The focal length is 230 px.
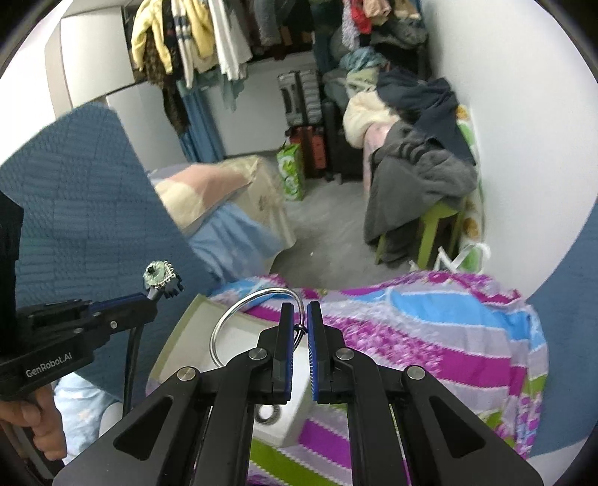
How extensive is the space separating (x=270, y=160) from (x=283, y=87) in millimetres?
949

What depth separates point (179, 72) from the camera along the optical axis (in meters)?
0.85

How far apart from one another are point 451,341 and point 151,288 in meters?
0.46

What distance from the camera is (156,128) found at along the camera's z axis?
1.82 m

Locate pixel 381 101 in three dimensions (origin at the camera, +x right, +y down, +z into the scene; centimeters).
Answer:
(39.3, -69.6, 86.4)

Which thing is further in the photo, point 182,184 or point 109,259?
point 182,184

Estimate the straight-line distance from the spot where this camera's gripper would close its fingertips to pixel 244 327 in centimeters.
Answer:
32.1

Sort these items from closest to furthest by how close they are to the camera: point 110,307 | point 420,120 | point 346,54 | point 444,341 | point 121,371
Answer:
1. point 110,307
2. point 121,371
3. point 444,341
4. point 420,120
5. point 346,54

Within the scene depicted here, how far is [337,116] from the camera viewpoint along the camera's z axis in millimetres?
1269

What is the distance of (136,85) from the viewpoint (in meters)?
1.38

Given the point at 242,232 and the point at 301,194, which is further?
the point at 301,194

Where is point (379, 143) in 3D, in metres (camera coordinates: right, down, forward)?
(0.355, -0.456, 0.870)

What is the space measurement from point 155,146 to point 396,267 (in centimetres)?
242.5

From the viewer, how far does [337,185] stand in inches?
63.93

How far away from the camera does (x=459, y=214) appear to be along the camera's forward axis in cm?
70.3

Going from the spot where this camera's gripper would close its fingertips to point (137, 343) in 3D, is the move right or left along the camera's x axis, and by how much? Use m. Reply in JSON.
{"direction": "left", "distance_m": 0.122}

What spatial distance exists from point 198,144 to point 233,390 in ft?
8.72

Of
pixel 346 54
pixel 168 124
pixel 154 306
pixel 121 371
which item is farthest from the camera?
pixel 168 124

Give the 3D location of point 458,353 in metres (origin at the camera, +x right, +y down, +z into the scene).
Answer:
(0.295, 0.192, 0.313)

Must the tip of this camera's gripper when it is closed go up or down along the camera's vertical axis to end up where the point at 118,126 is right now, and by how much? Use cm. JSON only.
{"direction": "up", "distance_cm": 24.3}

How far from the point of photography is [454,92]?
2.135ft

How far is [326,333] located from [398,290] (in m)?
0.41

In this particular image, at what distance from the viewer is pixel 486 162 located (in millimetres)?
603

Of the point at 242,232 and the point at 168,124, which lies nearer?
the point at 242,232

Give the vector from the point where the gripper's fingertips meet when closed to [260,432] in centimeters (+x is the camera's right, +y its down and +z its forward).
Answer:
(-6.2, 26.5, 15.5)

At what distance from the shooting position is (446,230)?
0.82 metres

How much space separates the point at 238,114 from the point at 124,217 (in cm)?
220.4
